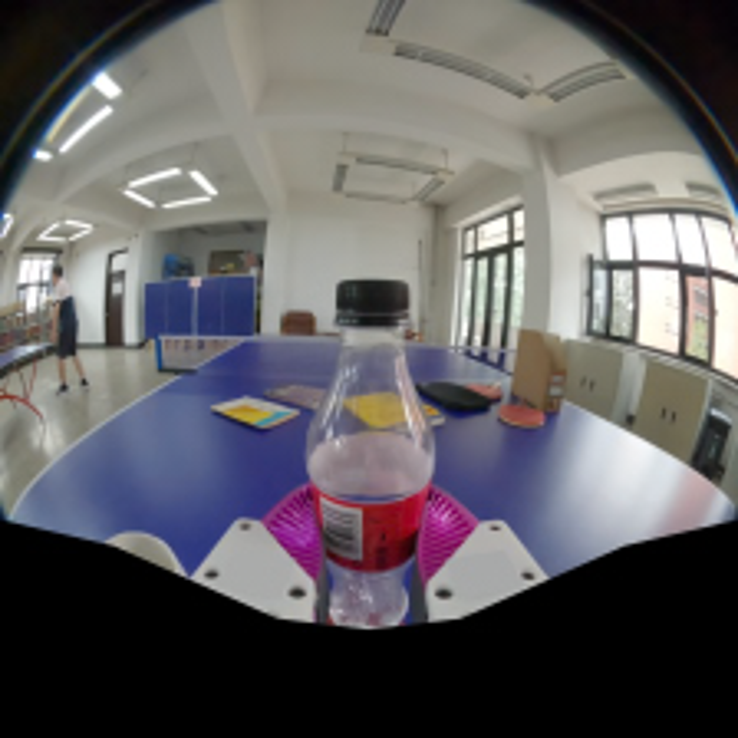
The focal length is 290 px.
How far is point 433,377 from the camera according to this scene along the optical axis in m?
1.20

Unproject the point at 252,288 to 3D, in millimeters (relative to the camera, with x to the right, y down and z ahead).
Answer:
(-2462, -1673, 5540)

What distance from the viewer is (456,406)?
81.8cm

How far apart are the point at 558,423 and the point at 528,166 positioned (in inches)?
134.96

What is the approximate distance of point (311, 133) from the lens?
9.942 feet

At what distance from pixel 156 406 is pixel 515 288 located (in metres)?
4.86

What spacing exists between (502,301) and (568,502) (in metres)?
4.83

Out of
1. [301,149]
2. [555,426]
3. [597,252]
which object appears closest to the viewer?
[555,426]

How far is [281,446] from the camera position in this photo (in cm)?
53.7

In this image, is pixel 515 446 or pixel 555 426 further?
pixel 555 426

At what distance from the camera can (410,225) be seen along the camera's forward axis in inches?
239.34

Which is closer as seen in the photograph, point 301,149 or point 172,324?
point 301,149

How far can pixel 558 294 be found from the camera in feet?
8.76

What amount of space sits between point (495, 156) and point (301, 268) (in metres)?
4.62

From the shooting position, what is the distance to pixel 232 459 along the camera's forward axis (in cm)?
46.1

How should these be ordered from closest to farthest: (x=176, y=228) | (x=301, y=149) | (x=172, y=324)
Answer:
(x=301, y=149) → (x=172, y=324) → (x=176, y=228)

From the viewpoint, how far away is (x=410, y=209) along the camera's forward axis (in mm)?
5976

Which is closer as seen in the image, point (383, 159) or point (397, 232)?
point (383, 159)

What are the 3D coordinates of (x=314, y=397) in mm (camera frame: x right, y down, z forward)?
(-159, 84, 824)

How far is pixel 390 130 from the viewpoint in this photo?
228.9cm

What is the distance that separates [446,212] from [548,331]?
174.00 inches

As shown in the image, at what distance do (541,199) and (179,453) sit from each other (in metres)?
3.85

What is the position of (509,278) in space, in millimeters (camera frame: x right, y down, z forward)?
(2321, -1492, 4237)
